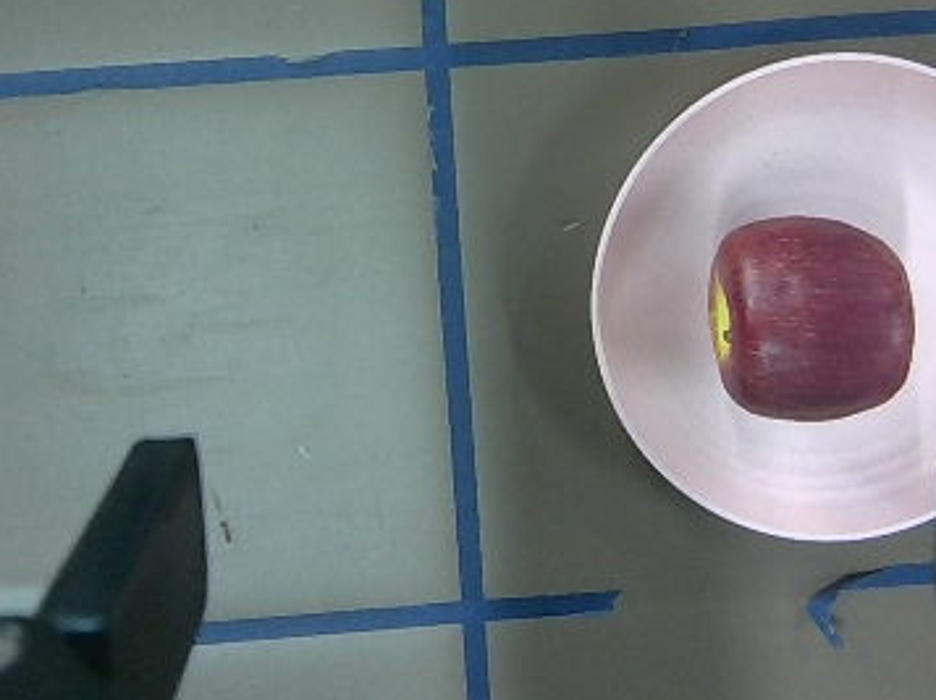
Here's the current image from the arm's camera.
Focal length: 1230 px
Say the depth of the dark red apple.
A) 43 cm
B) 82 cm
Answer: A)
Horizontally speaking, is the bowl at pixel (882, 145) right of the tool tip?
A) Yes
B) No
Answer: A)
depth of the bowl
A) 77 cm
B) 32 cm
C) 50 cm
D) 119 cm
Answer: C)
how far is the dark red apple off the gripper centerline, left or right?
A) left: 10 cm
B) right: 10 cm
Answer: B)
